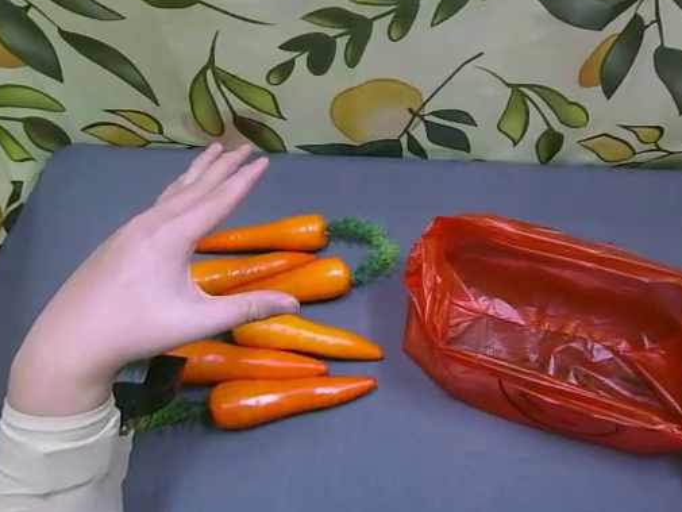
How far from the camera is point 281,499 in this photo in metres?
0.563

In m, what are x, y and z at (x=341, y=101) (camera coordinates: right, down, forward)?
(0.001, -0.195, 0.700)

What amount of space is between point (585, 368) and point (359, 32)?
0.425m

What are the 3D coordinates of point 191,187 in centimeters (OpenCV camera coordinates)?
(-10.9, -5.7, 46.7)

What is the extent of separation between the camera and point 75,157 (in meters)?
0.791

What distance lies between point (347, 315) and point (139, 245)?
0.279m

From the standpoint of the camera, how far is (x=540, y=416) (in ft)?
1.837

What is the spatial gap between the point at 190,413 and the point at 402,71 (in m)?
0.424

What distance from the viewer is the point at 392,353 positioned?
63.1 centimetres

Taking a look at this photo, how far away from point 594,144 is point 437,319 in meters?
0.370

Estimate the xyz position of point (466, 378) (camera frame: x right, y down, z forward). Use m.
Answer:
(0.115, 0.123, 0.580)

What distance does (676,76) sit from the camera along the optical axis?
62.2 cm

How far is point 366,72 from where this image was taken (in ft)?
2.123

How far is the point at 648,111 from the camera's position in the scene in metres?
0.676

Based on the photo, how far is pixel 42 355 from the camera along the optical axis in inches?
15.89

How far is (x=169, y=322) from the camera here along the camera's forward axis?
41.1cm
